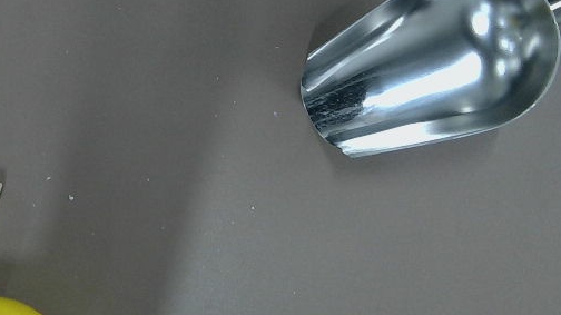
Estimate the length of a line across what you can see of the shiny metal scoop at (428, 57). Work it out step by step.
Real size ≈ 15.1 cm
Endpoints: (301, 83), (559, 31)
Size in the image = √((559 - 301)² + (83 - 31)²) = 263 px
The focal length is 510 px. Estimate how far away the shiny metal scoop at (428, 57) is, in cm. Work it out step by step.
Distance = focal length · real size / size in the image = 510 · 15.1 / 263 = 29.3 cm
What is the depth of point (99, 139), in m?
0.333
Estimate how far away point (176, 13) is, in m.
0.333
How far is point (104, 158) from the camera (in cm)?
33.3
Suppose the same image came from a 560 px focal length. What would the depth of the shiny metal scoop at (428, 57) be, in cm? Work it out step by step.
Distance = focal length · real size / size in the image = 560 · 15.1 / 263 = 32.2 cm
